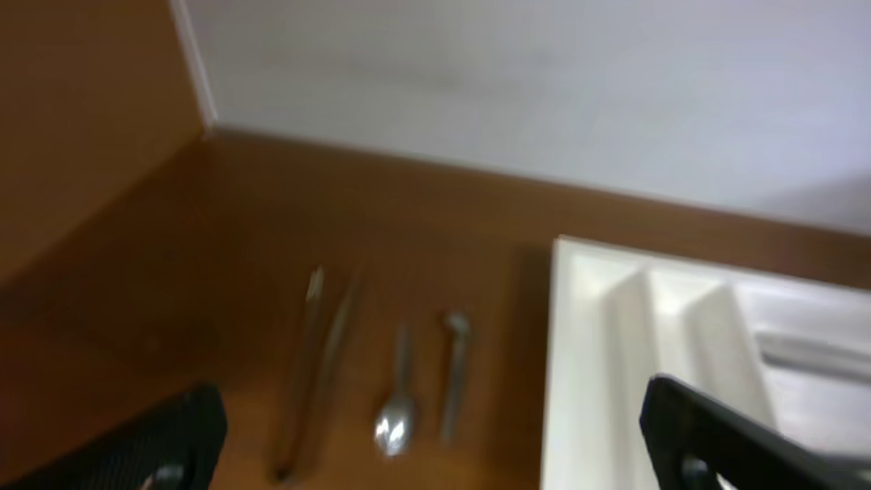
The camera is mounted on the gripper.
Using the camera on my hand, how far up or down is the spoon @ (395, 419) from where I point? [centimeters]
22.3 centimeters down
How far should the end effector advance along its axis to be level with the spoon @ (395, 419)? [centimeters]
~19.9 centimeters
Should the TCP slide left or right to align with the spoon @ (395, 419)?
Left
